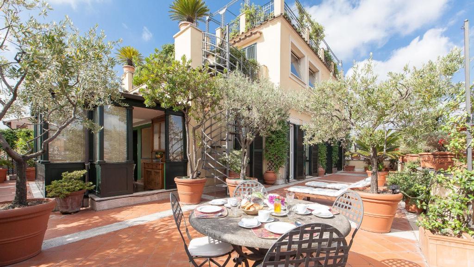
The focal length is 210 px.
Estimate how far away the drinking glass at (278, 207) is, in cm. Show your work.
Edge pixels: (277, 198), (277, 214)
Real size ≈ 15.1 cm
Size in pixels = 214 - 198 = 16 px
Distance from the camera = focal length × real size / size in pixels = 210 × 15.1 / 16 = 198.2 cm
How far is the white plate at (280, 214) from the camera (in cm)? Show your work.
Edge pixels: (271, 214), (287, 214)
Real size ≈ 15.5 cm
Size in pixels = 287 - 271 = 16 px
Distance from the camera = focal length × real size / size in pixels = 210 × 15.5 / 16 = 203.4 cm
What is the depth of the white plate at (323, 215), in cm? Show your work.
Edge pixels: (312, 214), (333, 214)
Real size ≈ 19.2 cm
Size in pixels = 333 - 312 = 21 px
Distance from the camera = focal length × real size / size in pixels = 210 × 19.2 / 21 = 192.0 cm
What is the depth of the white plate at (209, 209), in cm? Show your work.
Edge pixels: (195, 209), (222, 209)
Real size ≈ 26.4 cm
Size in pixels = 222 - 195 = 27 px
Distance from the camera = focal length × real size / size in pixels = 210 × 26.4 / 27 = 205.3 cm
